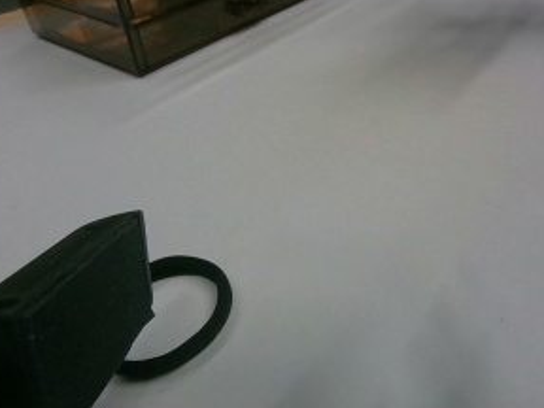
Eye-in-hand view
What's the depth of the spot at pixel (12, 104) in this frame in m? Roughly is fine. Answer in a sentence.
That's 0.28 metres.
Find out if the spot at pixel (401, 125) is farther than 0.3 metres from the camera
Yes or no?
No
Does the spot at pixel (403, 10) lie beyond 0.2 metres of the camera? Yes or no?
Yes
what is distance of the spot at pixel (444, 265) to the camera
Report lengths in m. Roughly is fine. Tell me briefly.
Approximately 0.17 metres.
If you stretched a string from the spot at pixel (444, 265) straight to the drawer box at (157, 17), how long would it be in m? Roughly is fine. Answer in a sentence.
My estimate is 0.25 metres.
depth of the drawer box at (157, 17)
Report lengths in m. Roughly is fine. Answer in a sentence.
It's roughly 0.29 metres from the lens.
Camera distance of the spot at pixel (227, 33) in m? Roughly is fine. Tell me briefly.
Estimated at 0.35 metres.
